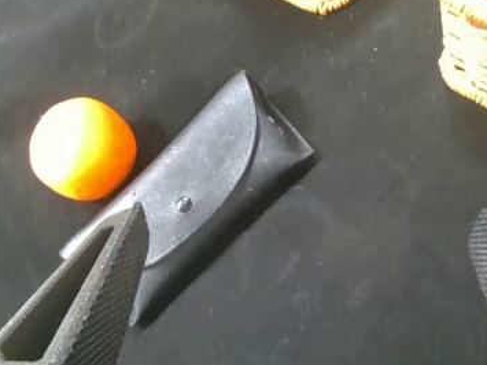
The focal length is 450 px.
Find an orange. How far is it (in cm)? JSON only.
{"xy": [81, 144], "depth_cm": 30.9}
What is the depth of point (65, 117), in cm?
31.7
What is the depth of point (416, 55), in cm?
27.9
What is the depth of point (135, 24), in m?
0.409
